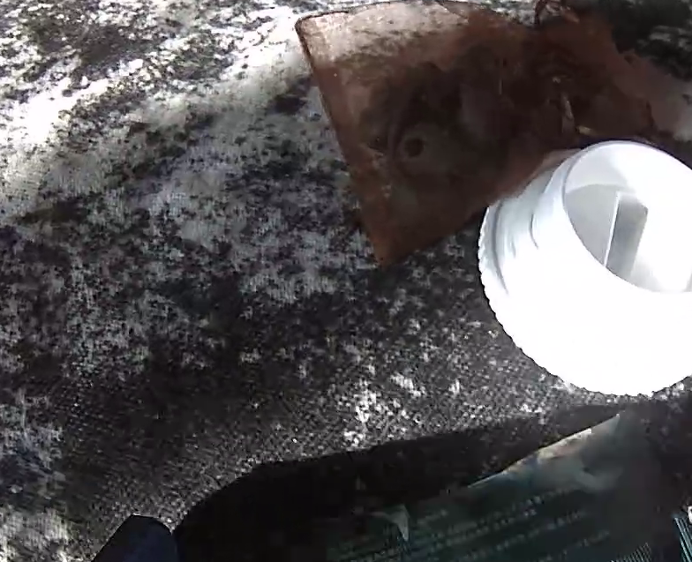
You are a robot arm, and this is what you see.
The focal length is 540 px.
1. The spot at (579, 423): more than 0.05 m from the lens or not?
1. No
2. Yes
2
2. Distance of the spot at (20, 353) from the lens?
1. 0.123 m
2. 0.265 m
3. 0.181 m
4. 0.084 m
1
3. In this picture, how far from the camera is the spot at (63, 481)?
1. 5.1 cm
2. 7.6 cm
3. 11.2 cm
3
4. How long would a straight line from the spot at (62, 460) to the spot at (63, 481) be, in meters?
0.004 m
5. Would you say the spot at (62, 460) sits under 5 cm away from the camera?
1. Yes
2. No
2
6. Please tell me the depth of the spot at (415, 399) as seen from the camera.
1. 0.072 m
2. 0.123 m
2
